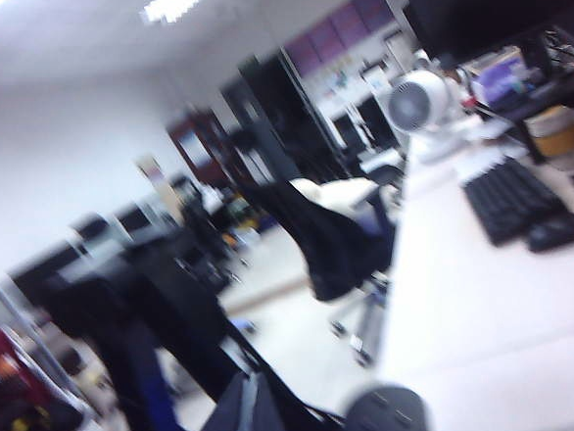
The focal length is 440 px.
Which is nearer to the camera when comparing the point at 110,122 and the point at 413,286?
the point at 413,286

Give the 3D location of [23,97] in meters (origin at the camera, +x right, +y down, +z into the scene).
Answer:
(-2.224, -0.999, 3.790)

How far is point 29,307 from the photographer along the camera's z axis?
2.991 meters

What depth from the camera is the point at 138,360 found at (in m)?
0.435

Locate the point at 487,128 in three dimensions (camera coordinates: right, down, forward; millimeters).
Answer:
(605, -262, 1343)

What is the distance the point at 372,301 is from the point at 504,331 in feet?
4.865

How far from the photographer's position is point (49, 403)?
6.895 feet

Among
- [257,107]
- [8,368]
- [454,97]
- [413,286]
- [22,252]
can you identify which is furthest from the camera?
[257,107]

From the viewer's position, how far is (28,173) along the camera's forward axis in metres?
3.523

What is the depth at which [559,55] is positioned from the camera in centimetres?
110.2

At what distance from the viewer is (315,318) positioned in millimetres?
2601

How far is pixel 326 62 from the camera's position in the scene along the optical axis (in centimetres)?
522.6

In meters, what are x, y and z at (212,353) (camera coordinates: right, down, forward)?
(-0.061, 0.112, 0.364)

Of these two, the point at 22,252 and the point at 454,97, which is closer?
the point at 454,97

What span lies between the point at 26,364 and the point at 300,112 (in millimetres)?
4201

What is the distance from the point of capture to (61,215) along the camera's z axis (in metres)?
3.601

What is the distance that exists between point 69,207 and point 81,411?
1986 millimetres

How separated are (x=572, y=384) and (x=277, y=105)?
17.907 ft

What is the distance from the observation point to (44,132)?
3.810m

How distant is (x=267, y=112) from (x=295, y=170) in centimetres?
88.7

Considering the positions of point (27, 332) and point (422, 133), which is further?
point (27, 332)

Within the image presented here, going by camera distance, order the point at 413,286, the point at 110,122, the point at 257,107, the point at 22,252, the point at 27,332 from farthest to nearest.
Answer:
the point at 257,107
the point at 110,122
the point at 22,252
the point at 27,332
the point at 413,286

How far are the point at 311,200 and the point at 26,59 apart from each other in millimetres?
3013
